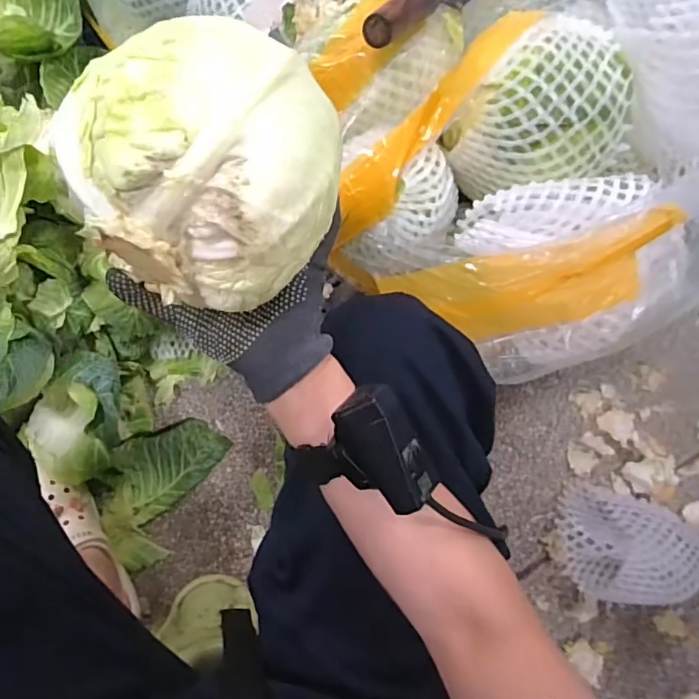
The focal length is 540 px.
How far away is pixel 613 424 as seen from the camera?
0.90m

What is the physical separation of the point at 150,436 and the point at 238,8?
0.56 m

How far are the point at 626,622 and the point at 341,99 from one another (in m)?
0.79

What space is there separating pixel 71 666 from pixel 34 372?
0.36 meters

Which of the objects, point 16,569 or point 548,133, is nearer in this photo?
point 16,569

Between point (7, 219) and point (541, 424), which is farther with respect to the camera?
point (541, 424)

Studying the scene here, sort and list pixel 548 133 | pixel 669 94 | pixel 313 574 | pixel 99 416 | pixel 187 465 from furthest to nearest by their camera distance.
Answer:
pixel 187 465
pixel 99 416
pixel 669 94
pixel 548 133
pixel 313 574

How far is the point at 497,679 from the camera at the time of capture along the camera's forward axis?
12.66 inches

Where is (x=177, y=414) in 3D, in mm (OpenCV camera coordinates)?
(-264, 96, 777)

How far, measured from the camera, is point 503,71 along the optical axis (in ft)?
1.67

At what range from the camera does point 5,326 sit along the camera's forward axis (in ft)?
1.91

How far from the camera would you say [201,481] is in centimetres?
75.7

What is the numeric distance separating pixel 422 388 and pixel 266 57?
241mm

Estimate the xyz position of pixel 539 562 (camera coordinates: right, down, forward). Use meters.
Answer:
(0.249, 0.294, 0.816)

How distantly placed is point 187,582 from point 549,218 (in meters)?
0.62

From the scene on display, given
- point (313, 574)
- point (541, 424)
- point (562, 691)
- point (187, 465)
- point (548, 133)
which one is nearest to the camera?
point (562, 691)

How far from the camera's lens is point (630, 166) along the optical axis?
2.165 feet

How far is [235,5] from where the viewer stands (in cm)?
54.5

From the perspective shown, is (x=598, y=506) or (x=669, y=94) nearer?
(x=669, y=94)

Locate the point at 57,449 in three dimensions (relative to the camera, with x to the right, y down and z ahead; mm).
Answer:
(-396, 134, 673)

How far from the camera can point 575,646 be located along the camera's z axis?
788 millimetres

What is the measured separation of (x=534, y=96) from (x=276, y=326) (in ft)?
1.11

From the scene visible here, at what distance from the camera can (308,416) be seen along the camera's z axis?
13.34 inches
